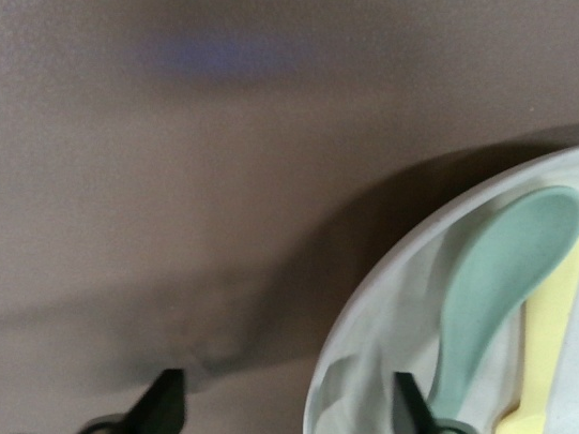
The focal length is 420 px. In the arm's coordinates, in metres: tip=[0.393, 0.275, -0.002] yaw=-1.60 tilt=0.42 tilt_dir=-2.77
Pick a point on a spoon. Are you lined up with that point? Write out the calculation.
Spoon: pixel (523, 241)
Spot straight below the gripper: (287, 391)
Offset right in the picture ~ 0.084 m
Offset up in the picture ~ 0.064 m
Picture right, in the arm's axes = (cos(yaw), sin(yaw)) = (cos(-1.60), sin(-1.60)) = (-0.029, -1.000)
Picture up, in the arm's axes = (-sin(yaw), cos(yaw)) = (1.000, -0.029)
Move = offset right * picture right + offset up * picture up = 0.084 * (-0.029, -1.000) + 0.064 * (1.000, -0.029) = (0.062, -0.086) m
New position = tip + move = (0.393, 0.275) + (0.062, -0.086) = (0.455, 0.189) m
Distance to move = sqrt(0.062**2 + (-0.086)**2) = 0.106 m
Lined up (within 0.02 m)? 0.106 >= 0.02, so no
